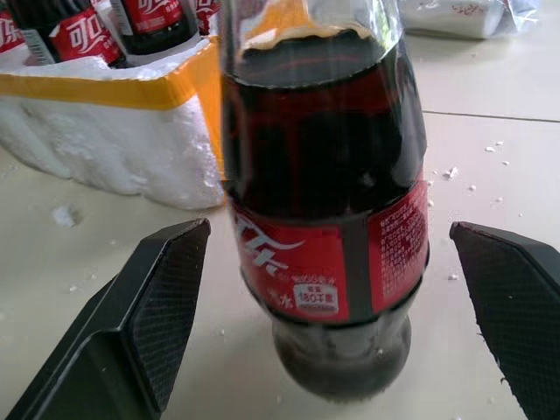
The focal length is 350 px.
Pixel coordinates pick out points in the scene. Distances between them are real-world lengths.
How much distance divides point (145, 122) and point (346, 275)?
0.14m

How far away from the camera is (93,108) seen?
7.20 inches

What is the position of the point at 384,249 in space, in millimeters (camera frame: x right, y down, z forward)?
(25, 9, 78)

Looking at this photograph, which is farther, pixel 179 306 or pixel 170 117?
pixel 170 117

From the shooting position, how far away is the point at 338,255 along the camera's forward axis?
0.08 metres

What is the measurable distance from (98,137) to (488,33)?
0.34 metres

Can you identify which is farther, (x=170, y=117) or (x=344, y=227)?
(x=170, y=117)

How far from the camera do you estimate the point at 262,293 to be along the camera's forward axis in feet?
0.31

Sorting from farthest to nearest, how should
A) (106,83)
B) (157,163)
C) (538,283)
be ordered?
1. (157,163)
2. (106,83)
3. (538,283)

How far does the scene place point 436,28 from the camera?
33.0cm

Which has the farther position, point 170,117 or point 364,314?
point 170,117

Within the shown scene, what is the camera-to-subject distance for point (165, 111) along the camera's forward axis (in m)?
0.17

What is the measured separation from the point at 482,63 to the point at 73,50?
308mm

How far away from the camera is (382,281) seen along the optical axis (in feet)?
0.27

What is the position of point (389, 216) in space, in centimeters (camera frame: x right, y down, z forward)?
(2.4, 0.1, 7.4)

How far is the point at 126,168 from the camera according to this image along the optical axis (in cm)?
22.2

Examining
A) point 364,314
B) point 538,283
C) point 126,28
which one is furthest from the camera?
point 126,28

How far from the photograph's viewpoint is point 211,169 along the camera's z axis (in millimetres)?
205

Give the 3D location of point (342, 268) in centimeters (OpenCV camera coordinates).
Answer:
(1.5, 1.3, 7.8)

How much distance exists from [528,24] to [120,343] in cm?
40.1

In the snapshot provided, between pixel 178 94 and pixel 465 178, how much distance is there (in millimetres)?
167

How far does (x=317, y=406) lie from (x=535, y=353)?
0.291ft

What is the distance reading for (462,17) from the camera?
32.2cm
